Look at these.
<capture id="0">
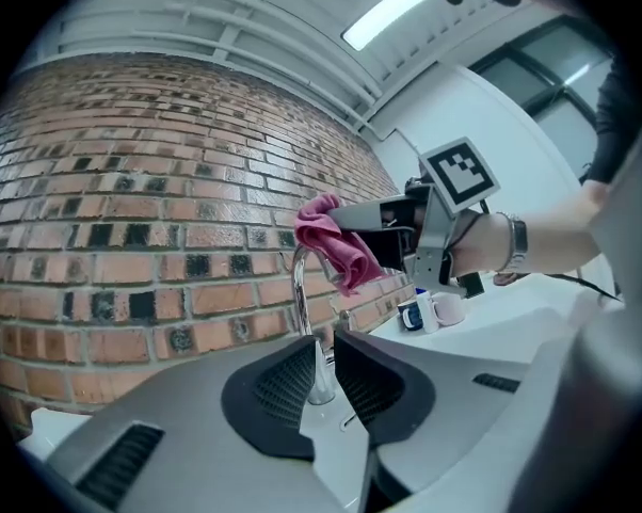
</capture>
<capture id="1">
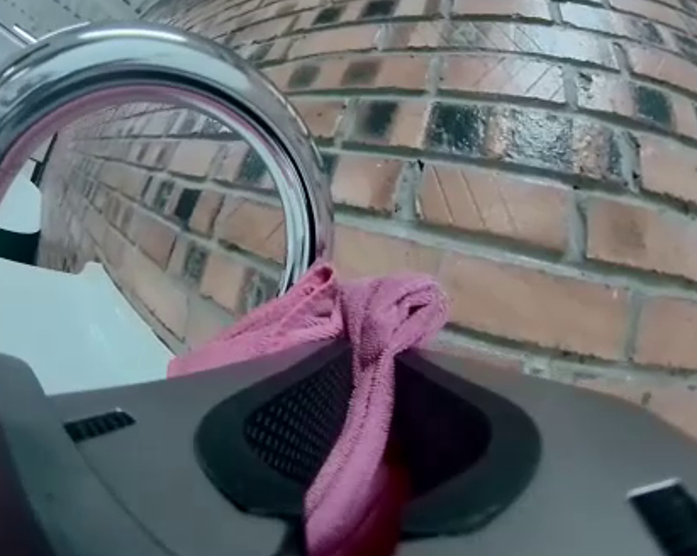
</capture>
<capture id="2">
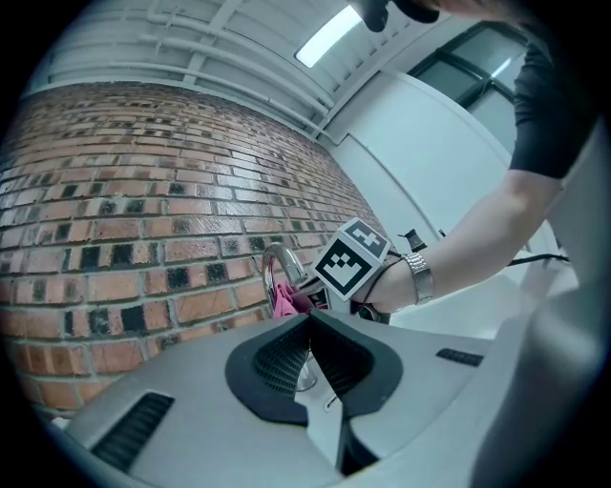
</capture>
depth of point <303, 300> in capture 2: 23 cm
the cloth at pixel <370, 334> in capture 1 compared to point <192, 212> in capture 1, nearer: the cloth at pixel <370, 334> in capture 1
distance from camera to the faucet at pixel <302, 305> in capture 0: 26 cm
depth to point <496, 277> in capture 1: 16 cm
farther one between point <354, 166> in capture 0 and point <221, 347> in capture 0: point <354, 166> in capture 0
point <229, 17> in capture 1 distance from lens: 35 cm
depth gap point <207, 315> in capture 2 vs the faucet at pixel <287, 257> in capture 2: 5 cm
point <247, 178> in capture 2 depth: 49 cm
